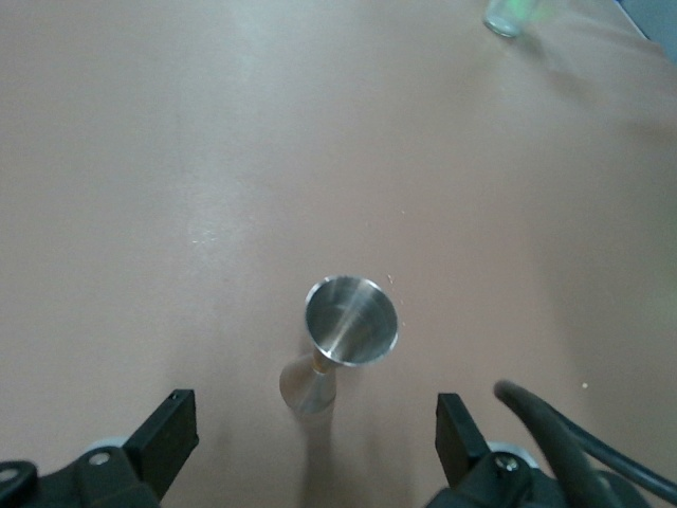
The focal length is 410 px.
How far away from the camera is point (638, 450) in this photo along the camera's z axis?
33.7 cm

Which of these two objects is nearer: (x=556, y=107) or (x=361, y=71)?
(x=361, y=71)

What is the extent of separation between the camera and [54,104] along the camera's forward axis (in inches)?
14.86

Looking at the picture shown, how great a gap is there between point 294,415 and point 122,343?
0.423 feet

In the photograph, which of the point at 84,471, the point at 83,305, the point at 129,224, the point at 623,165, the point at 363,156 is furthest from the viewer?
the point at 623,165

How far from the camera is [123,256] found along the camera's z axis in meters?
0.315

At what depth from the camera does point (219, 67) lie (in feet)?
1.531

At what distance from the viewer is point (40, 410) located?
248mm

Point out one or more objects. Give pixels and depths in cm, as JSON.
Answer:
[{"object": "steel jigger", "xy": [344, 337], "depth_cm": 23.1}]

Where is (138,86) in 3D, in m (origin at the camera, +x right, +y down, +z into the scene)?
(-0.209, -0.177, 0.418)

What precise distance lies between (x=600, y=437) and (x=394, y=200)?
27.6cm

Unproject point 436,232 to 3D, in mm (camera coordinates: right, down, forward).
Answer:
(95, -26, 413)

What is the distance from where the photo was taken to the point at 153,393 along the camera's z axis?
0.883 ft

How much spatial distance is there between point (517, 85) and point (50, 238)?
2.081 feet

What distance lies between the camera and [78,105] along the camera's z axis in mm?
384

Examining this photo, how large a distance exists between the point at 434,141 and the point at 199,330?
1.146 ft

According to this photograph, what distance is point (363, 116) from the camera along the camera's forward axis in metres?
0.485

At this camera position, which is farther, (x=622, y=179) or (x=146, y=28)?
(x=622, y=179)
